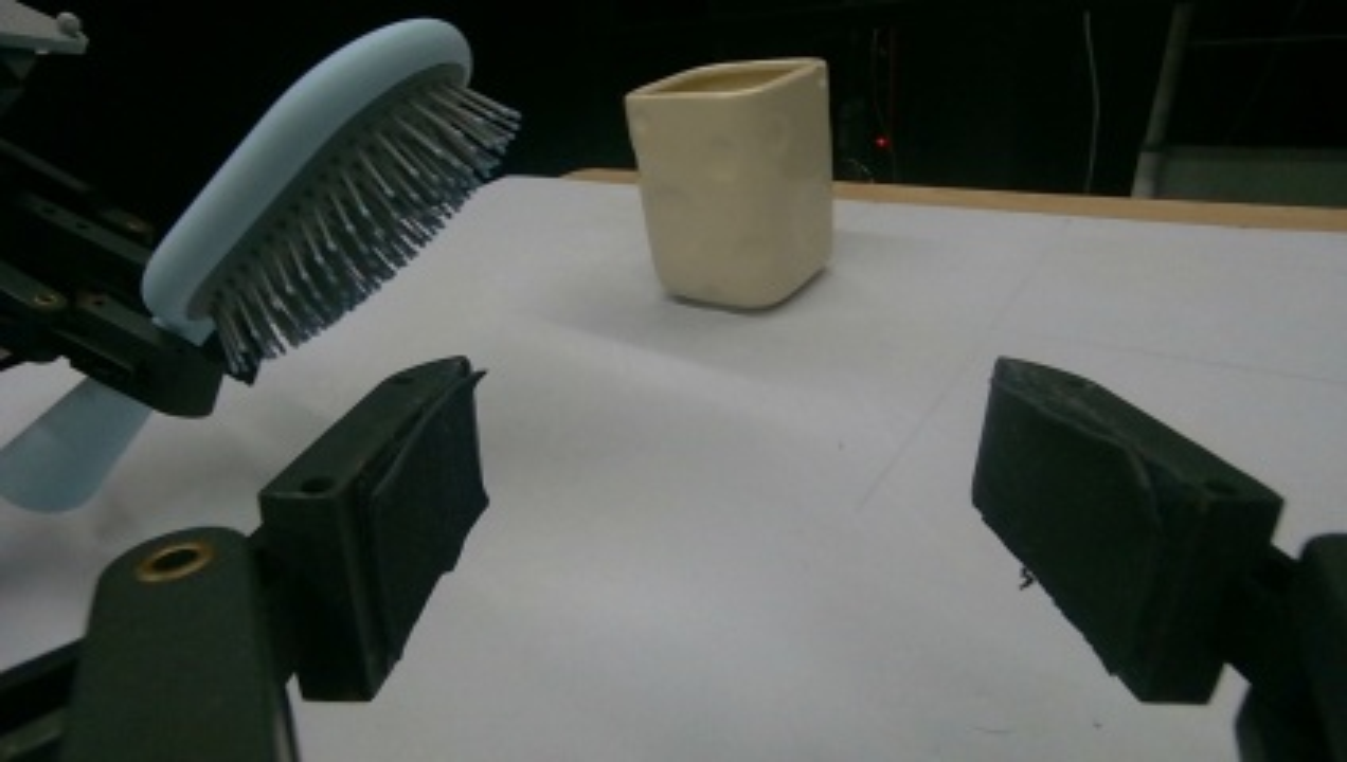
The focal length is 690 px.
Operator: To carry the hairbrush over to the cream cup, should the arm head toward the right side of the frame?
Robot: Yes
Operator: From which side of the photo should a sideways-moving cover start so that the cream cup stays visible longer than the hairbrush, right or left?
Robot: Left
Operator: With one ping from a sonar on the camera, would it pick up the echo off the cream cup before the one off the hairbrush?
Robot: No
